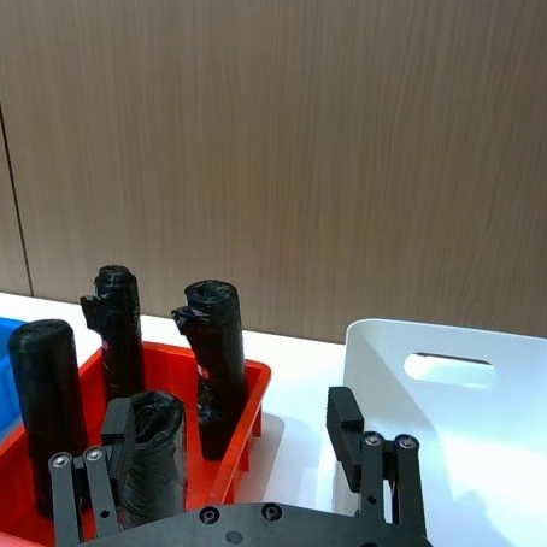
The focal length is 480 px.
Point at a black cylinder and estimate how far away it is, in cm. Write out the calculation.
Position in the image: (43, 359)
Opposite edges: (23, 421), (82, 413)
Apparent span = sqrt((82 - 23)^2 + (421 - 413)^2) = 60 px
Actual span: about 4.1 cm
Distance = focal length * actual span / apparent span = 480 * 4.1 / 60 = 32.8 cm
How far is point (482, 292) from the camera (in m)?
0.550
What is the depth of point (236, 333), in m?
0.399
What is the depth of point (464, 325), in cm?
57.1
